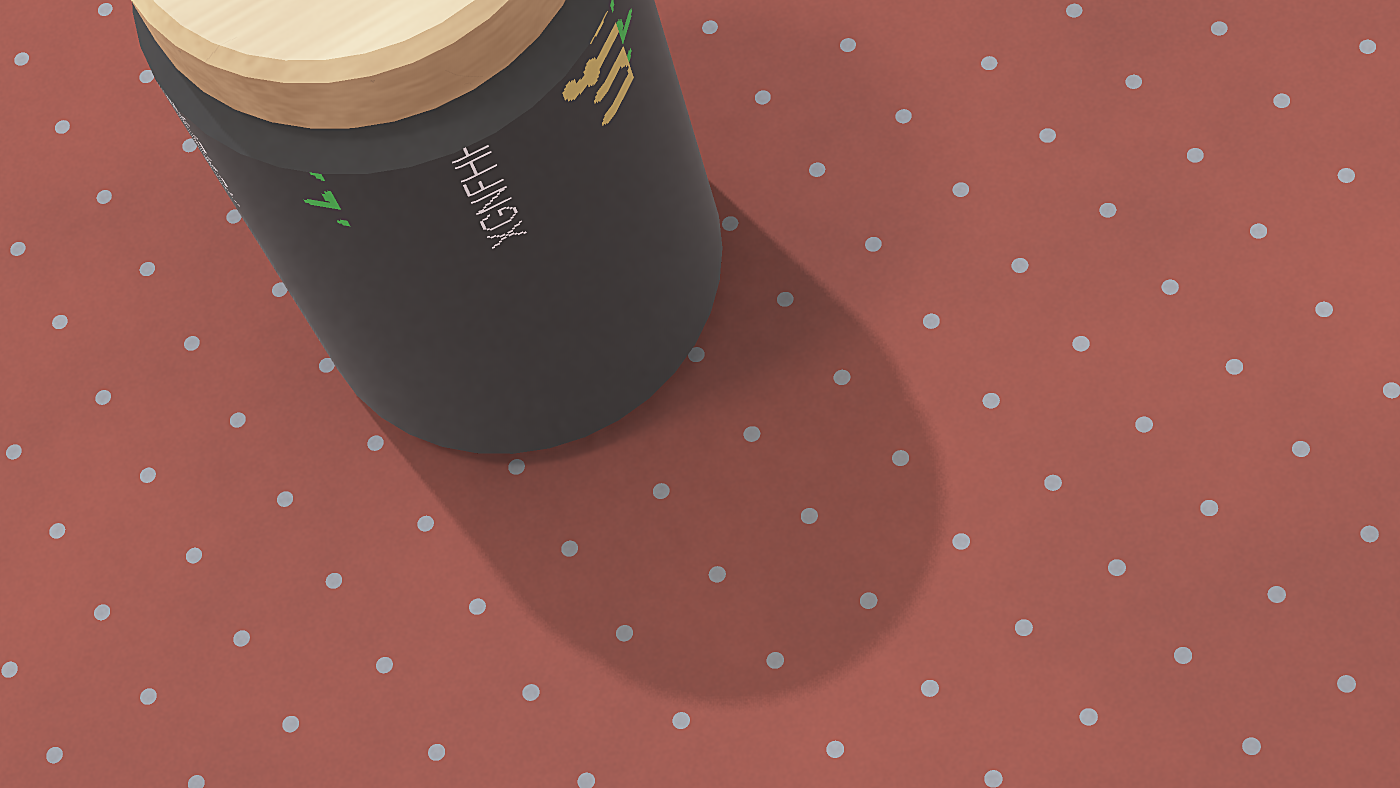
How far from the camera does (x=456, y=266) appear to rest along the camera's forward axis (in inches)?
14.80

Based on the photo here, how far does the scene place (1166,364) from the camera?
1.409 feet

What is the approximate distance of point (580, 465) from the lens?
43.7cm

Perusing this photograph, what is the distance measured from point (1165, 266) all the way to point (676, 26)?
0.303ft

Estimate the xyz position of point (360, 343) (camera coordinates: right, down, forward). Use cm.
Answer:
(-4.9, -0.7, 40.5)

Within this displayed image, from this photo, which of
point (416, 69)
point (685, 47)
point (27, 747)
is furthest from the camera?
point (685, 47)

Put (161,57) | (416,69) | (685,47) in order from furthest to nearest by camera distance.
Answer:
(685,47), (161,57), (416,69)

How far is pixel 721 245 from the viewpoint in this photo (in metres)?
0.44

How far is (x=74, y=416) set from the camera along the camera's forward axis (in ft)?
1.49

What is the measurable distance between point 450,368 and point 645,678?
0.185ft

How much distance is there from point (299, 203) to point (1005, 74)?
0.14 meters

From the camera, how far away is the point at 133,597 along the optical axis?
439 mm

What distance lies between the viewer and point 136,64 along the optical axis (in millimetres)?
480

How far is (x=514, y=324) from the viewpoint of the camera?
0.39 m

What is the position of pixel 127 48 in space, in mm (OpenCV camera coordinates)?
(-98, -59, 482)

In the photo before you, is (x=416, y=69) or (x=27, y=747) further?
(x=27, y=747)

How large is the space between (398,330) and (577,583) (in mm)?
56

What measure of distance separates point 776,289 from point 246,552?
0.09 m

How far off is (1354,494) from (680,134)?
0.11 m

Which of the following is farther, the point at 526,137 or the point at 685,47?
the point at 685,47

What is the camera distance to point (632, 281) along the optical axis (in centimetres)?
40.4

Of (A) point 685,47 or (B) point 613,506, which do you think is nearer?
(B) point 613,506

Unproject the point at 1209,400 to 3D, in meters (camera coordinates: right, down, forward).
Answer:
(0.077, 0.001, 0.426)
